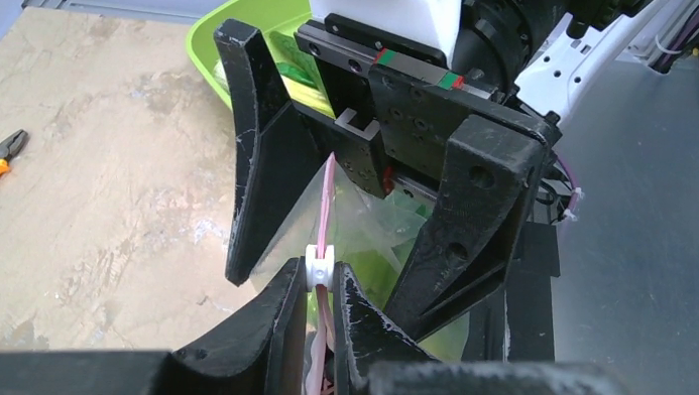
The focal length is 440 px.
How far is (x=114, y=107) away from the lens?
1.993 feet

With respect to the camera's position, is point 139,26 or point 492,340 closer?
point 492,340

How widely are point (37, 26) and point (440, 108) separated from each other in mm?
801

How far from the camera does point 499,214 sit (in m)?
0.126

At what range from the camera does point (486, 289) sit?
17.2 centimetres

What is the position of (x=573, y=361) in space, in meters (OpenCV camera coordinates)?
(0.233, 0.170, 0.453)

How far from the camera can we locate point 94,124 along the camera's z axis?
592 millimetres

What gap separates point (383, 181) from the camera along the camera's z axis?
0.655ft

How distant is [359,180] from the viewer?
0.689 feet

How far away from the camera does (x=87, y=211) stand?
527mm

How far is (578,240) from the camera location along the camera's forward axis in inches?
20.49

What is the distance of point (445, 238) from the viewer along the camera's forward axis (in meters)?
0.144

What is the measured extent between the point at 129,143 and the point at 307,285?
1.806 feet

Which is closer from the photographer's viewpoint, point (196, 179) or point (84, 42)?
point (196, 179)

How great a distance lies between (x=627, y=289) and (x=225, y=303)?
0.452 meters

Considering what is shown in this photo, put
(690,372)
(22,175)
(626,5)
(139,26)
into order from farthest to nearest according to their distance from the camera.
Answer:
(139,26)
(22,175)
(690,372)
(626,5)

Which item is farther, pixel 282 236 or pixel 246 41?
pixel 282 236

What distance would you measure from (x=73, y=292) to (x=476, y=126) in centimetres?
51.1

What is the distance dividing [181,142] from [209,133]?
0.039m

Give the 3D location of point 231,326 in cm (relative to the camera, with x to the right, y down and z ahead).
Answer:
(-2.4, 2.6, 8.7)

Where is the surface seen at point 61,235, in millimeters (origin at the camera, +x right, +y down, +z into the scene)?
(-345, 45, 510)

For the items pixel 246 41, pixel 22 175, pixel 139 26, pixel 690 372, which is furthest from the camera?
pixel 139 26

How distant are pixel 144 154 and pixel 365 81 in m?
0.484
